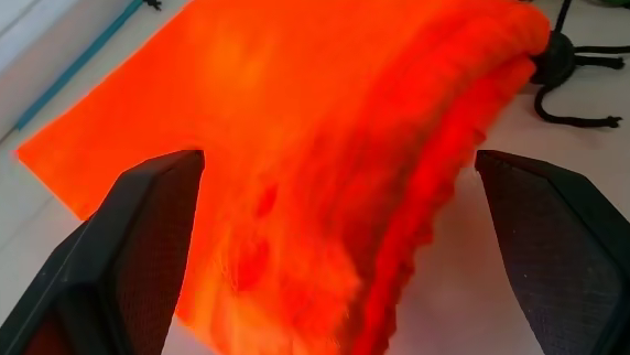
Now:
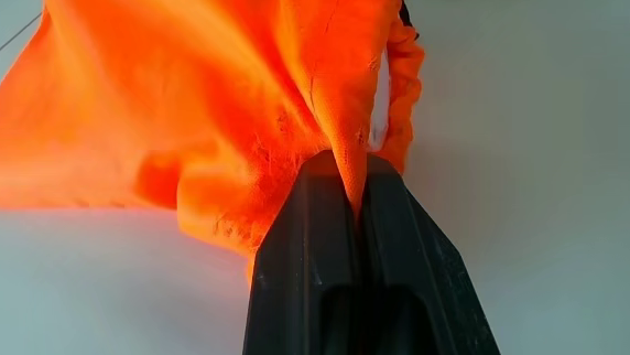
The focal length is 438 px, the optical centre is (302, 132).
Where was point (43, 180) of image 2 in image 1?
hidden
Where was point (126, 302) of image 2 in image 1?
hidden
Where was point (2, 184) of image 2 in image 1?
hidden
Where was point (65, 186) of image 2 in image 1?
hidden
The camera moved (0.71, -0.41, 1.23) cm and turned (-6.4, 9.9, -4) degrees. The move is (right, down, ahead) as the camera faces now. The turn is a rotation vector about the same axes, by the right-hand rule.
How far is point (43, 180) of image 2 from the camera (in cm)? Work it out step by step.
Match in image 1: hidden, so can't triangulate
Depth ≈ 15.5 cm
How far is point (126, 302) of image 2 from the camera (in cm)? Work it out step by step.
Match in image 1: hidden, so can't triangulate
Depth ≈ 13.5 cm
